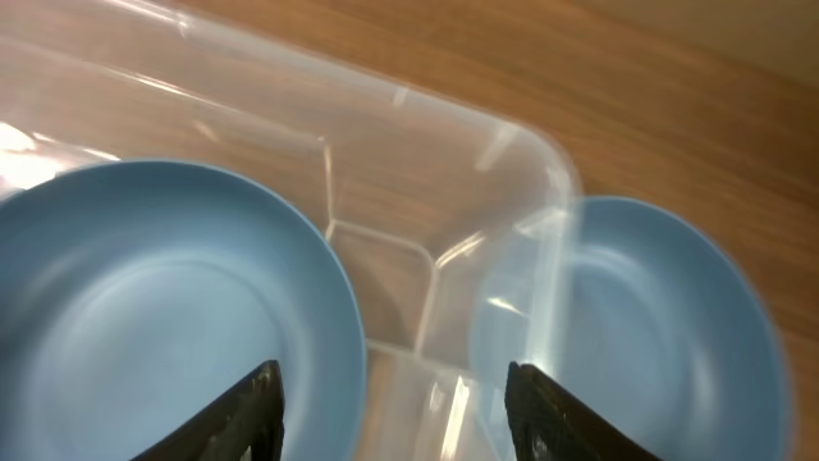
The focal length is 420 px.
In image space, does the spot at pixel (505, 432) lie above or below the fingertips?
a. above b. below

b.

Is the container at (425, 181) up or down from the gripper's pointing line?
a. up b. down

b.

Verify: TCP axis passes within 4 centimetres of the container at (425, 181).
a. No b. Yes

b.

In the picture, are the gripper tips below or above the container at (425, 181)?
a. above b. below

b.

